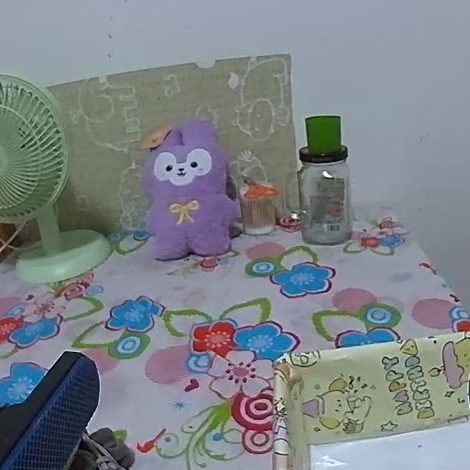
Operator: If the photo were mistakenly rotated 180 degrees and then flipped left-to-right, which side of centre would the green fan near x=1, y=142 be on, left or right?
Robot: Left
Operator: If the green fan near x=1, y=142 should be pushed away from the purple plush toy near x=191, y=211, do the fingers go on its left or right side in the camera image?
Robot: Right
